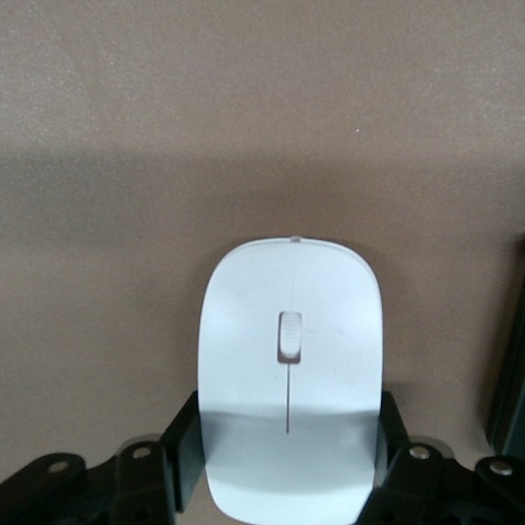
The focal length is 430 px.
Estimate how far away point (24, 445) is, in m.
0.164
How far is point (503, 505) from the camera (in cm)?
9.5
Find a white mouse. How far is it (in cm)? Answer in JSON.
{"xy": [291, 353], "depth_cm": 12.0}
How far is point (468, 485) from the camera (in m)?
0.108
